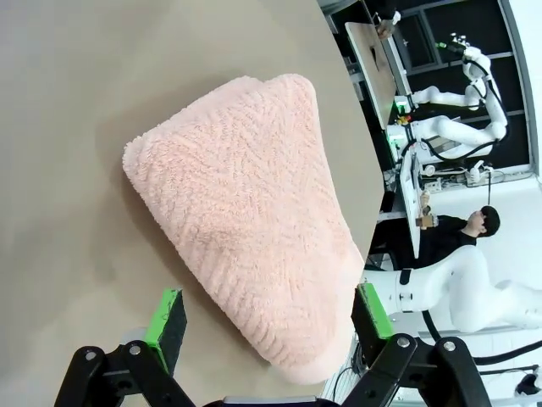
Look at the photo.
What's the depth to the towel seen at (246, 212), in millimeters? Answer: around 195 mm
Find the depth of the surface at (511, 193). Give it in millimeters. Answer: around 3355 mm
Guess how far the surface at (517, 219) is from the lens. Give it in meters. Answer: around 3.002 m
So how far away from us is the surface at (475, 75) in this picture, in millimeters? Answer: around 1421 mm
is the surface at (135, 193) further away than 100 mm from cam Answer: yes
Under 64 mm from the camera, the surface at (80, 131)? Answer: no
